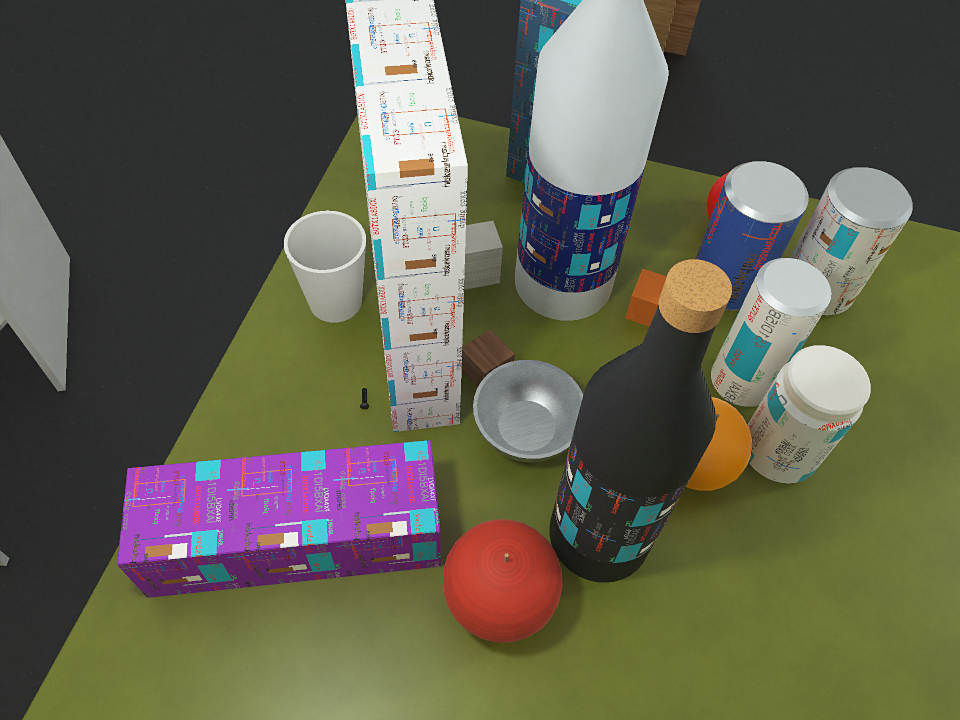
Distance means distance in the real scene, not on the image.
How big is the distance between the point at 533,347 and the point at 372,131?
311 millimetres

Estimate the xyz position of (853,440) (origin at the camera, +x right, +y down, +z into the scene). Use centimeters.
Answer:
(30.2, 6.5, 69.7)

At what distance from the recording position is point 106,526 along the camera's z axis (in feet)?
5.086

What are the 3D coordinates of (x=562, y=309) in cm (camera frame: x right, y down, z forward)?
(7.1, -4.3, 73.9)

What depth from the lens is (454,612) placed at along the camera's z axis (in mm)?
567

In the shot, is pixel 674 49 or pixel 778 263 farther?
pixel 674 49

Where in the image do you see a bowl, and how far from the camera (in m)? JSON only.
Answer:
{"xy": [527, 410], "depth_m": 0.697}

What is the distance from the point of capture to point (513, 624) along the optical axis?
551 millimetres

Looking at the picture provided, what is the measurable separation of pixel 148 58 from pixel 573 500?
2.117 meters

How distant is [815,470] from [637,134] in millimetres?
295

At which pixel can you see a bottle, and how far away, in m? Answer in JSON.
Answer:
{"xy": [640, 433], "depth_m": 0.458}

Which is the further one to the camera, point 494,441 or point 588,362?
point 588,362

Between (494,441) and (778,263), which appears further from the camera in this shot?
(494,441)

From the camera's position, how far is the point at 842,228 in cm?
67.8

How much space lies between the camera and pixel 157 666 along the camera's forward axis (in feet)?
1.915

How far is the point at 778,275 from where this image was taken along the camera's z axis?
2.017 feet

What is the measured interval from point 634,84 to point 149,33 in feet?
6.959

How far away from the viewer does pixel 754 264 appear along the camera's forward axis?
707mm

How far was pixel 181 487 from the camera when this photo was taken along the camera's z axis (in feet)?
1.906
